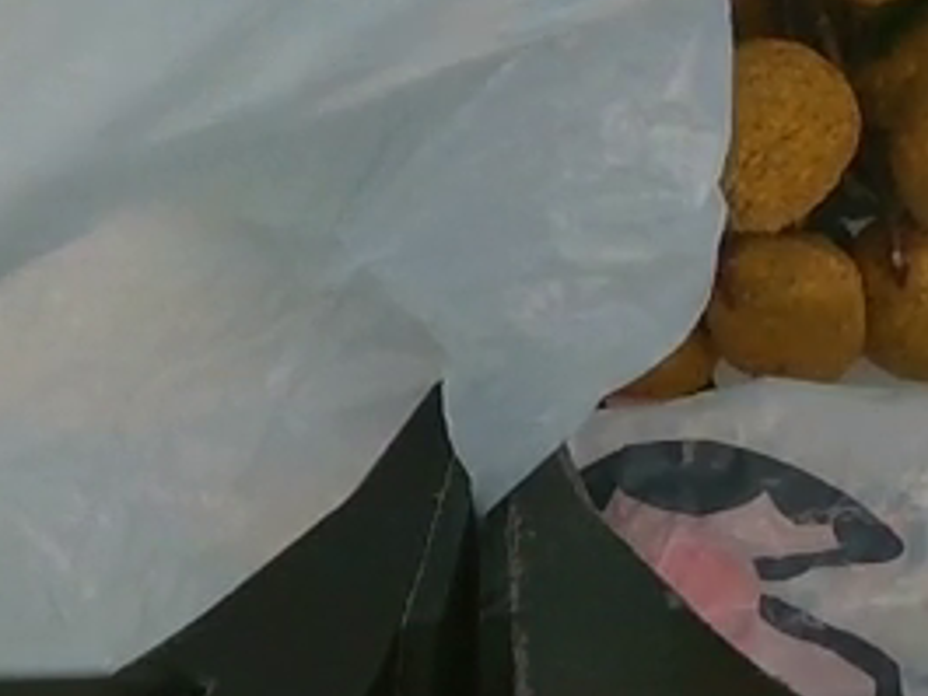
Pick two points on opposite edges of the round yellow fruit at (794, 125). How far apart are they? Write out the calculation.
True span ≈ 2.3 cm
Opposite edges: (785, 229), (801, 48)
Span in pixels = sqrt((801 - 785)^2 + (229 - 48)^2) = 182 px
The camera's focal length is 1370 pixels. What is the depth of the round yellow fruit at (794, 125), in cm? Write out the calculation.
Distance from the camera = focal length * true span / span in pixels = 1370 * 2.3 / 182 = 17.3 cm
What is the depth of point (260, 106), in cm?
17.9
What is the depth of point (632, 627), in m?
0.082
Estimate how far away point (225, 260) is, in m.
0.185
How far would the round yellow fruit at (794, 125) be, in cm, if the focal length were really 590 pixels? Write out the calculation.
Distance from the camera = focal length * true span / span in pixels = 590 * 2.3 / 182 = 7.5 cm
